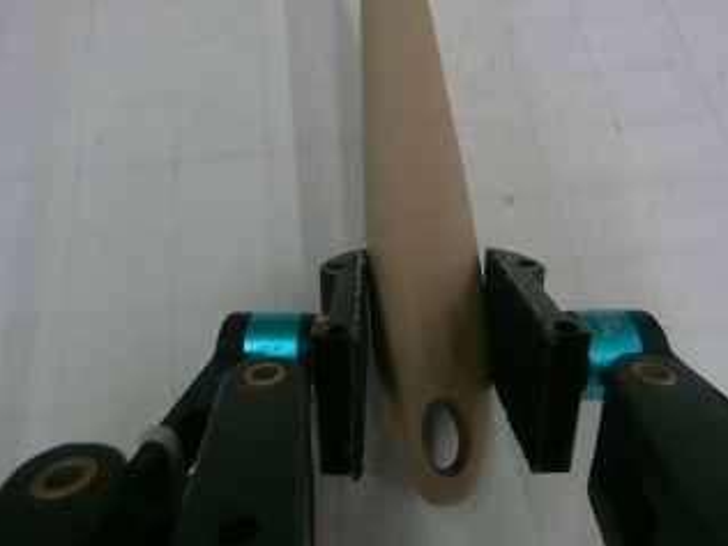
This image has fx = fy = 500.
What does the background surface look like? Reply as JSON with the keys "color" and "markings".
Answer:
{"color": "whitish grey", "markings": "faint lines and small dark specks"}
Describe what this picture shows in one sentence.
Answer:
A black two-fingered gripper with shiny teal parts has its jaws on either side of a long tan handle with an oval hole at its end, over a pale surface with faint lines.
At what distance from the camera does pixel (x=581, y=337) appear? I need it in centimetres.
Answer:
6.5
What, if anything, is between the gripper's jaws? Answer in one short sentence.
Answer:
A tan handle with an oval hole near its end is between the jaws.
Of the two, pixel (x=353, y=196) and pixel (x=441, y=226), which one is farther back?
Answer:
pixel (x=353, y=196)
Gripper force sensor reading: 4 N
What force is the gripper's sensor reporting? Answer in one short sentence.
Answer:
The gripper force sensor reports 4 N.
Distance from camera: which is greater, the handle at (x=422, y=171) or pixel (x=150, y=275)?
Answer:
pixel (x=150, y=275)
